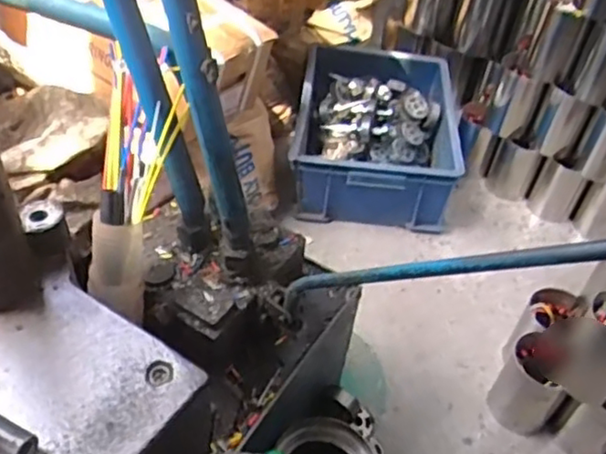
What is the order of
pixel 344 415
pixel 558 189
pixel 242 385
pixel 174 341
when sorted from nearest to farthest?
pixel 174 341 < pixel 242 385 < pixel 344 415 < pixel 558 189

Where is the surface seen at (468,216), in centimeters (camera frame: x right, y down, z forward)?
(31.4, -2.0, 122.7)

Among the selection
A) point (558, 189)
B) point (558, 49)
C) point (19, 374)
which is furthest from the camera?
point (558, 189)

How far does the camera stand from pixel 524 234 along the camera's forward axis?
1.198 metres

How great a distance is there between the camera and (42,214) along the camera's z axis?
1.695 ft

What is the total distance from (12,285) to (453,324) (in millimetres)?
742

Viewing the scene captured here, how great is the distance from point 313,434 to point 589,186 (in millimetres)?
719

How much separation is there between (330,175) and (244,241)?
0.534m

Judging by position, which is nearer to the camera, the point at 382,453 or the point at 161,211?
the point at 161,211

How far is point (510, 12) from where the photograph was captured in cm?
125.7

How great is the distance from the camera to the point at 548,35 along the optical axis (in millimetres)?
1073

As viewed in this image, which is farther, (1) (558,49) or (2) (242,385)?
(1) (558,49)

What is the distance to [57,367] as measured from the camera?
0.456 metres

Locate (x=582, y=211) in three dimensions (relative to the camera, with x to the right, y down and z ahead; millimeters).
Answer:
(516, -29, 1192)

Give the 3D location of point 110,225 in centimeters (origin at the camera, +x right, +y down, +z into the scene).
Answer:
(-16.7, -0.1, 56.1)

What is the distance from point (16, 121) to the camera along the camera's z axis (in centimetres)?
80.8

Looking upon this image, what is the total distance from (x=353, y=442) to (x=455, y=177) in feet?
1.746

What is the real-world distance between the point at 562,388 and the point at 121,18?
0.704 meters

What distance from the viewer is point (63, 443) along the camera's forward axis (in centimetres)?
41.9

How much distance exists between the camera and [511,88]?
1166 millimetres

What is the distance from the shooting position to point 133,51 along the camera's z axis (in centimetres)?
51.1

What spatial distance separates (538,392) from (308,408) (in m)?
0.303

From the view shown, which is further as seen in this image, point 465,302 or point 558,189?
point 558,189
